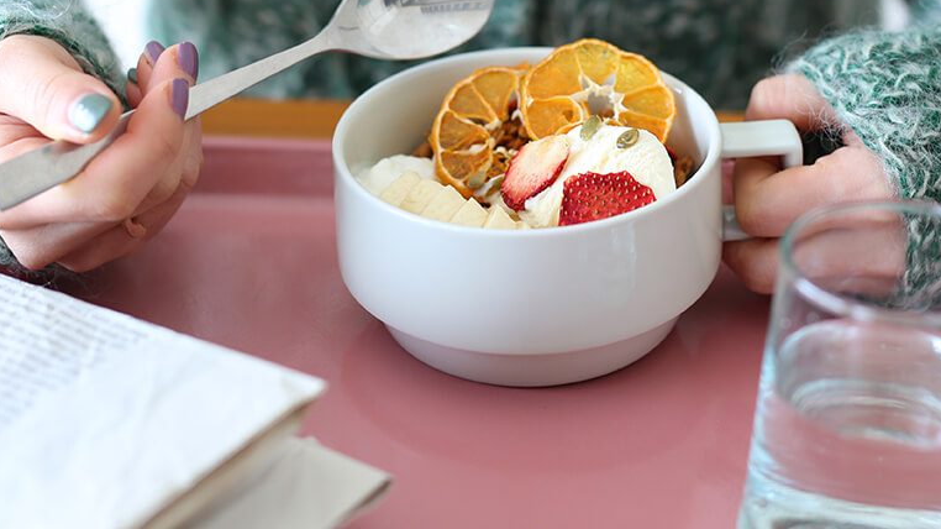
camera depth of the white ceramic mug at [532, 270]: 557 millimetres.
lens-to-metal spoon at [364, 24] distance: 658 millimetres.
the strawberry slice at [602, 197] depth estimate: 573 millimetres.
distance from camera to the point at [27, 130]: 594 millimetres.
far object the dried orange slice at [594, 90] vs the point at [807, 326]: The dried orange slice at [594, 90].
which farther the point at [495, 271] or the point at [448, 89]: The point at [448, 89].
